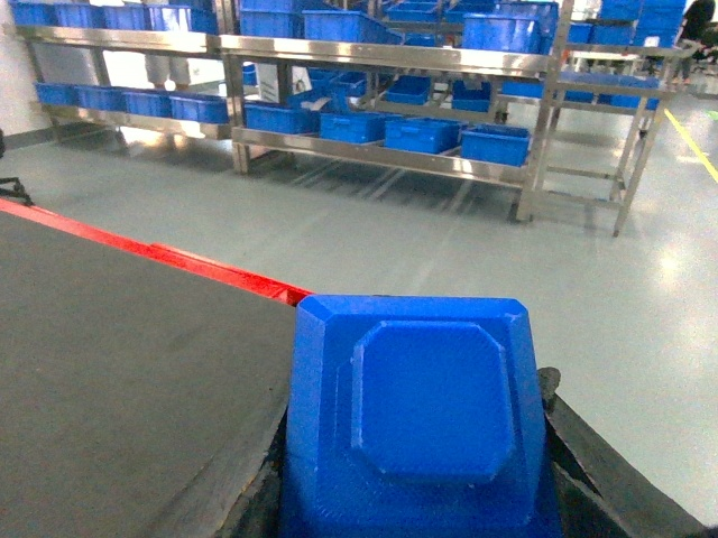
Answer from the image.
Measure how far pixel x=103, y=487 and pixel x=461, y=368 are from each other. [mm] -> Somewhere around 322 mm.
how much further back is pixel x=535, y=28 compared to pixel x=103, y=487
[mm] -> 1887 mm more distance.
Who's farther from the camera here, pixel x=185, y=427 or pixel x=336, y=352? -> Probably pixel x=185, y=427.
